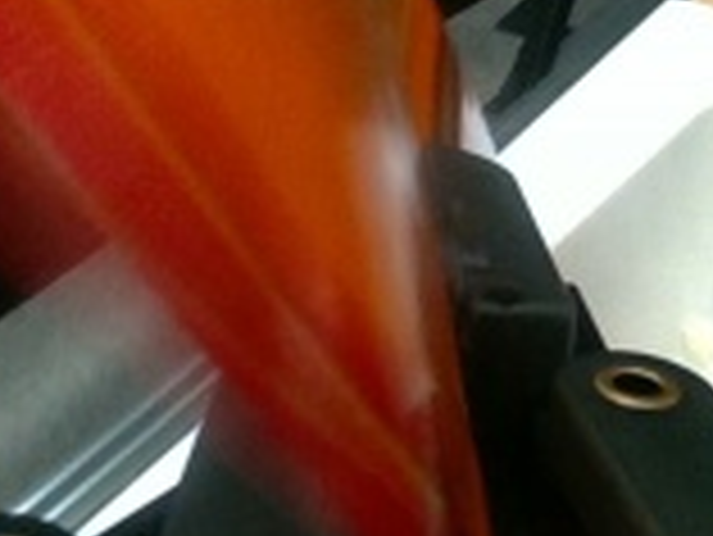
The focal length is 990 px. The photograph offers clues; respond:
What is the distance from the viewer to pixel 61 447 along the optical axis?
1372 mm

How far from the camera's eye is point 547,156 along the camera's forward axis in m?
0.42

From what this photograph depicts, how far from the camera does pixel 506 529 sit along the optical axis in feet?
0.28

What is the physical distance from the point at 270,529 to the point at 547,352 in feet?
0.09

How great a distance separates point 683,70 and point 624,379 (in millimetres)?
383

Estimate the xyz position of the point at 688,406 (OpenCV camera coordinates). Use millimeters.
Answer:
(23, 10, 72)

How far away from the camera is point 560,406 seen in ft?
0.24

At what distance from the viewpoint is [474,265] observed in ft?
0.28

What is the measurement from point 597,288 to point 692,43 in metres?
0.20

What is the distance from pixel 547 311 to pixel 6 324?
140.9 centimetres

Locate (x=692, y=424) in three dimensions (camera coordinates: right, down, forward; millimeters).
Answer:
(23, 11, 70)

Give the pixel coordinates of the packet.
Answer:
(102, 52)

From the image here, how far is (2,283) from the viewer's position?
48.33 inches

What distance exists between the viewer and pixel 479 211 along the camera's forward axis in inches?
3.69

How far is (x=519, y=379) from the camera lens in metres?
0.08
